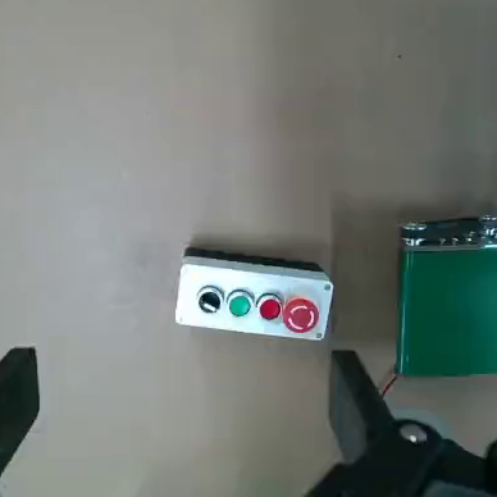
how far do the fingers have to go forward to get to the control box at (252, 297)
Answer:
Still 38.1 cm.
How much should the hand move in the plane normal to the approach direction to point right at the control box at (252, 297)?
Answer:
You'd move 4.5 cm to the right and 10.9 cm down.
